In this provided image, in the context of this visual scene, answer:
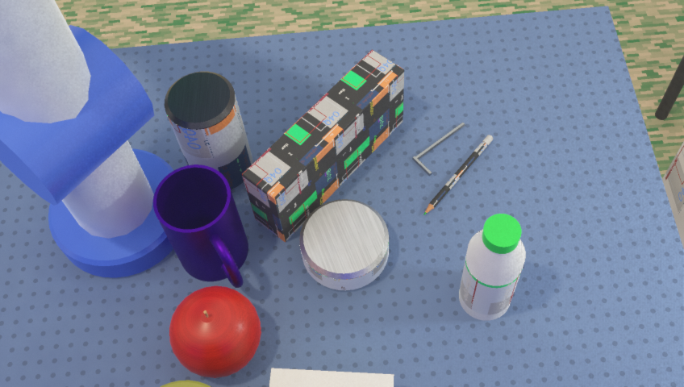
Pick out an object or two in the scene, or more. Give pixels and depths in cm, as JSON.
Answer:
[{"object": "box", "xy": [326, 145], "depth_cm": 75.3}, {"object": "pen", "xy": [459, 173], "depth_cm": 82.7}, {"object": "can", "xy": [209, 124], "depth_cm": 73.5}, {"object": "hex key", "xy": [434, 146], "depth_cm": 84.9}]

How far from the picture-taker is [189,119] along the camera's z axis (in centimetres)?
73.5

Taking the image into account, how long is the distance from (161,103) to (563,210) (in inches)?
17.53

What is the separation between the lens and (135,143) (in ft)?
2.864

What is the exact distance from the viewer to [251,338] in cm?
70.2

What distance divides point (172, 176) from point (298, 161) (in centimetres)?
11.4

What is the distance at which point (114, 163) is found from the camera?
69.7cm

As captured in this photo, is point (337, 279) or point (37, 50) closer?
point (37, 50)

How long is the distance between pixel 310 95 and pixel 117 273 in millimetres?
282

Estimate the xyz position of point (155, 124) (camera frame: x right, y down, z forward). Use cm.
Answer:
(-20.4, -7.5, 88.5)

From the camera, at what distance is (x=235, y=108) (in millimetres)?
755

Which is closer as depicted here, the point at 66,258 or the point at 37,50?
the point at 37,50

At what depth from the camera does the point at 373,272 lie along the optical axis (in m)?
0.759

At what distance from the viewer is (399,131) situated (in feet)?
2.835

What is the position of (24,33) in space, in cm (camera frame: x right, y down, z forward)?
(-21.4, -10.8, 54.7)

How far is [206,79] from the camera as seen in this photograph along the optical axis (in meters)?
0.757

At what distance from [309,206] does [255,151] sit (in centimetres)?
10.2

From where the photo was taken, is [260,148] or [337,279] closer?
[337,279]
